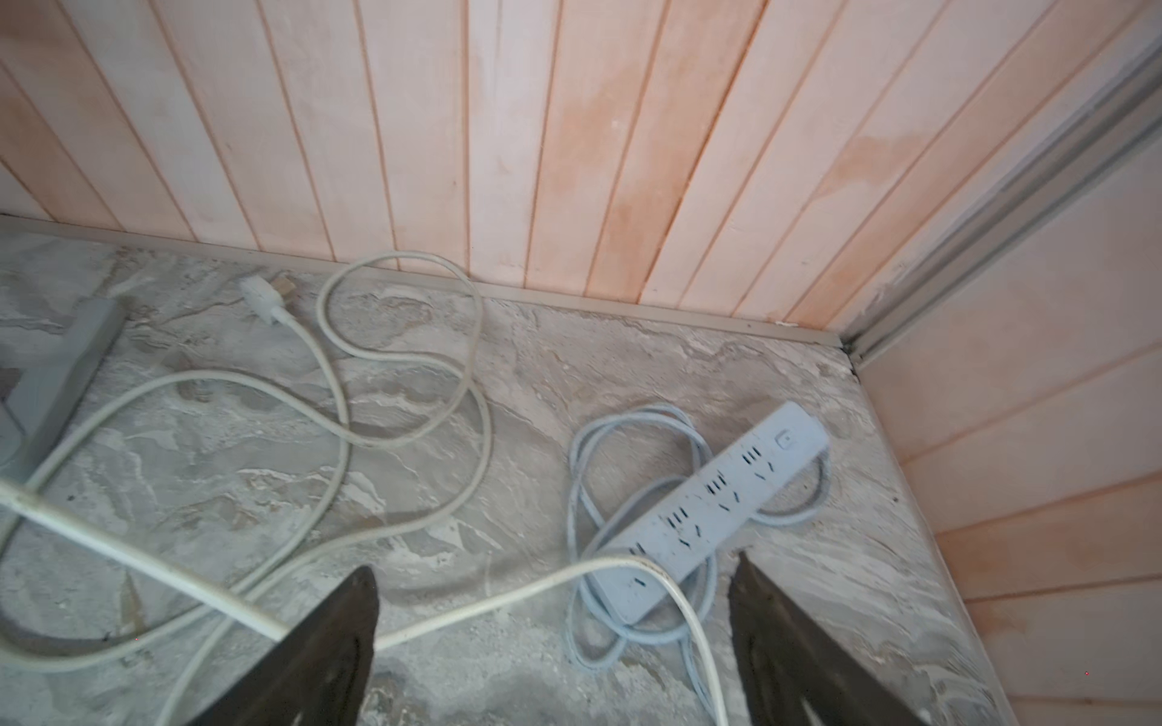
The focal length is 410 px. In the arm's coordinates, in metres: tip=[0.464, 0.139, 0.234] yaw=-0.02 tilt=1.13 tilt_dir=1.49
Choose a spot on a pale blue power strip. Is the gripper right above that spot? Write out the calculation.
Pale blue power strip: at (710, 508)
Spot straight below the gripper: (513, 657)
Error right in the image ≈ 0.137 m
Error up in the image ≈ 0.086 m
Image right, in the arm's axes = (cos(yaw), sin(yaw)) = (cos(-0.02), sin(-0.02)) = (1.000, -0.020)
Image up, in the arm's axes = (-sin(yaw), cos(yaw)) = (0.020, 1.000)
Move = error right × image right + error up × image up = 0.137 × (1.000, -0.020) + 0.086 × (0.020, 1.000) = (0.139, 0.083) m
Goal = tip + move = (0.464, 0.139) + (0.139, 0.083) = (0.603, 0.222) m
Distance to move = √(0.139² + 0.083²) = 0.162 m
Lined up (within 0.02 m)? 0.162 ≥ 0.02, so no
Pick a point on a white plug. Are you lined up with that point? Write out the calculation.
White plug: at (265, 298)
Spot straight below the gripper: (513, 657)
Error right in the image ≈ -0.237 m
Error up in the image ≈ 0.236 m
Image right, in the arm's axes = (cos(yaw), sin(yaw)) = (cos(-0.02), sin(-0.02)) = (1.000, -0.020)
Image up, in the arm's axes = (-sin(yaw), cos(yaw)) = (0.020, 1.000)
Move = error right × image right + error up × image up = -0.237 × (1.000, -0.020) + 0.236 × (0.020, 1.000) = (-0.232, 0.241) m
Goal = tip + move = (0.464, 0.139) + (-0.232, 0.241) = (0.232, 0.380) m
Distance to move = √((-0.232)² + 0.241²) = 0.335 m
Lined up (within 0.02 m)? 0.335 ≥ 0.02, so no
